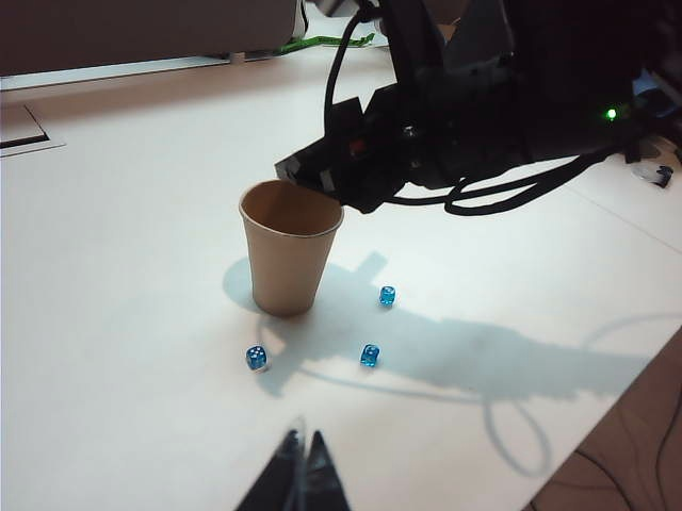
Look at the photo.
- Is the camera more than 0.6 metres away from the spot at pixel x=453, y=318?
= nope
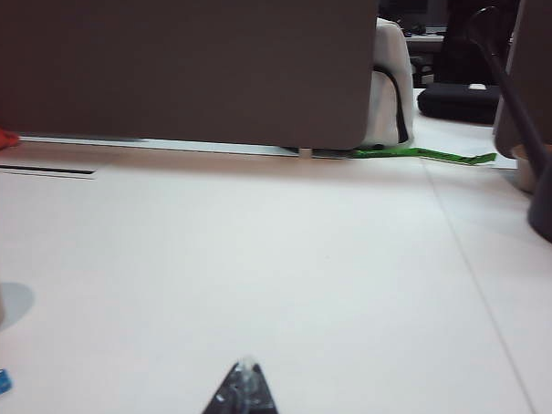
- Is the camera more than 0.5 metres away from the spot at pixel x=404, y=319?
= nope
